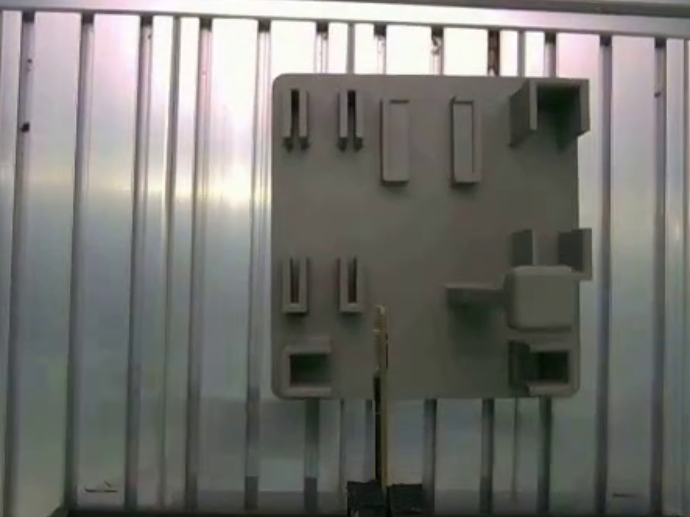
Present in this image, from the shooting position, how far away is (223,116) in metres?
0.420

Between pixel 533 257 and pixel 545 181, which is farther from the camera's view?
pixel 545 181

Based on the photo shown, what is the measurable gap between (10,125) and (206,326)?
0.188 m

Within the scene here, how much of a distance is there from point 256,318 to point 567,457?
23.2 centimetres

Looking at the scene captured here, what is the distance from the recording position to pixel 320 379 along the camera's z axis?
382 millimetres

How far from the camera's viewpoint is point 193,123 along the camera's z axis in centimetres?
41.9

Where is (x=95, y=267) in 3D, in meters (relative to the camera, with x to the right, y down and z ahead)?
(-0.166, 0.006, 0.411)

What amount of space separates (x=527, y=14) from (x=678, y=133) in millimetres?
135

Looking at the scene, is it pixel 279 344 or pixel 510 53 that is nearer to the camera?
pixel 279 344

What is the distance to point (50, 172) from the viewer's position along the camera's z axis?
1.354 feet

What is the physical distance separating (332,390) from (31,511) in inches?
8.41

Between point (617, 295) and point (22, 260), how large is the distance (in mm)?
405

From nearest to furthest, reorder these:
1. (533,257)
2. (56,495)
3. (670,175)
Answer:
(533,257) < (56,495) < (670,175)

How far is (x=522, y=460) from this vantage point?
1.360 feet

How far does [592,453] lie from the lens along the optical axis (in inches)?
16.41

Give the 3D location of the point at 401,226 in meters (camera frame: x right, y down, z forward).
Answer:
(0.037, -0.021, 0.413)

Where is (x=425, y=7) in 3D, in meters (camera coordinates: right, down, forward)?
(0.056, -0.174, 0.431)

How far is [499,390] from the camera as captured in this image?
412 mm

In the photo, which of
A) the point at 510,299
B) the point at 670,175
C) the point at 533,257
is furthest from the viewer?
the point at 670,175

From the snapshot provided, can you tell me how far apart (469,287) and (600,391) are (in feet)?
0.452

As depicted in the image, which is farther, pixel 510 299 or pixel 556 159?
pixel 556 159

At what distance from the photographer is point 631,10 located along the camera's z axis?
0.438 meters

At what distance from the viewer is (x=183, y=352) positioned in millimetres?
410
